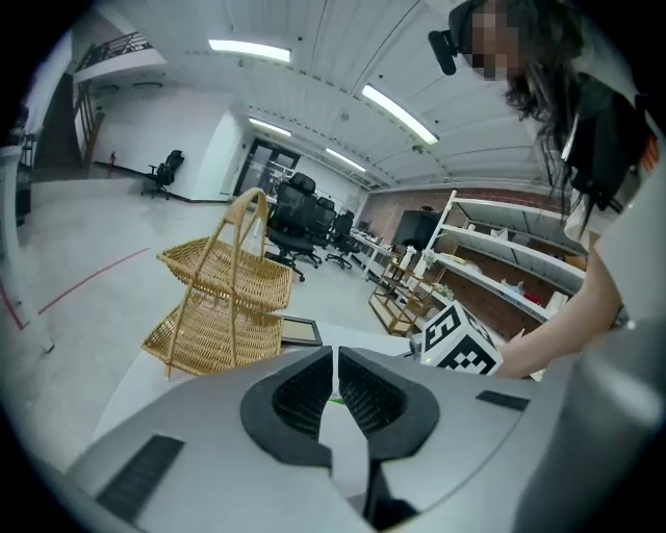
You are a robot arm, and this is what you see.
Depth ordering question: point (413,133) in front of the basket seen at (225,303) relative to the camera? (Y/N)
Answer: N.
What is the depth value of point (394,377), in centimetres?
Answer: About 6.8 centimetres.
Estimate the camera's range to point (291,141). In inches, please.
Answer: About 151.3 inches.
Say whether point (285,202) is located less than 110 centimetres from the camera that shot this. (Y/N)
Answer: N.
